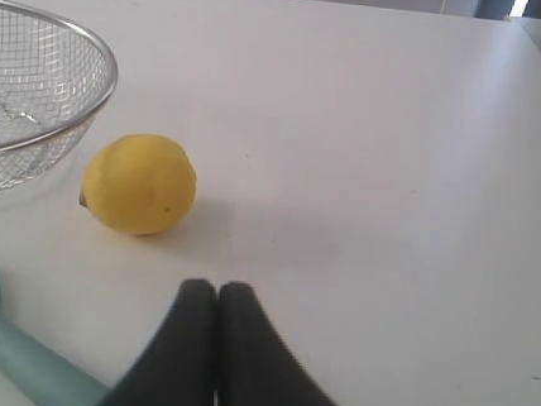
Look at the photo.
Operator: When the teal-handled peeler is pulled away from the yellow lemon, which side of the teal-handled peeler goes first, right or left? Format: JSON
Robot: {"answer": "left"}
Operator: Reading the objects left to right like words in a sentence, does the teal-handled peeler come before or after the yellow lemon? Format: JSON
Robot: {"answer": "before"}
